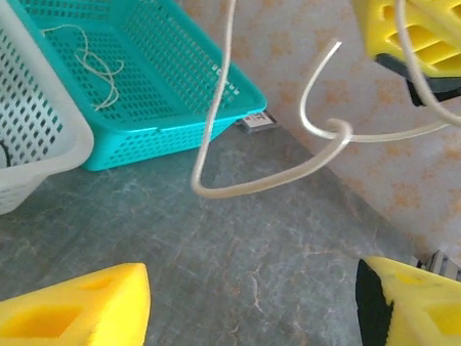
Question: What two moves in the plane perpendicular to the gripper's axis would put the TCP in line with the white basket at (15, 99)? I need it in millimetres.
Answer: 226 mm to the left, then 66 mm down

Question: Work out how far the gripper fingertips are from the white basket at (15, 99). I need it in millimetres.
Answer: 366 mm

